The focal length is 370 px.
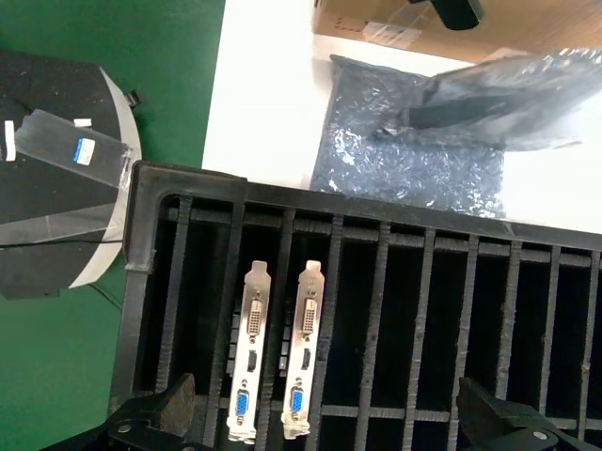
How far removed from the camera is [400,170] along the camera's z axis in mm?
414

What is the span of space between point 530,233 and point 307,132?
0.797 feet

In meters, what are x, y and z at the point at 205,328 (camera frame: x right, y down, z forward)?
(-0.099, 0.102, 0.373)

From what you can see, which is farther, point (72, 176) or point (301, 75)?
point (72, 176)

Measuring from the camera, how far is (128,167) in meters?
0.807

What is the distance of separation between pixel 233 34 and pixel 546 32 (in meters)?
0.323

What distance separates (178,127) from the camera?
1.052 metres

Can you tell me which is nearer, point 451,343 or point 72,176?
point 451,343

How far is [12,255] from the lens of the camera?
0.770 m

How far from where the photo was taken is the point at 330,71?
422mm

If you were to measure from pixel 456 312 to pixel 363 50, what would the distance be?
308mm

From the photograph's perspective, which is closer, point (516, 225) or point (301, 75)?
point (516, 225)

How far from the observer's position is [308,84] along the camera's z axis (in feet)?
1.370

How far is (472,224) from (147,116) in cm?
99.6

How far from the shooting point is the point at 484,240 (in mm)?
303

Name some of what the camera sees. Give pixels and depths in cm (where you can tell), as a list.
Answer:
- flatter bluish bag (404, 160): 41.5 cm
- packaging (513, 94)
- black container (423, 283): 29.8 cm

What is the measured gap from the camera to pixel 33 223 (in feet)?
2.544

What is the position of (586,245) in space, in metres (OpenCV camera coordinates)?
(0.229, 0.014, 0.294)
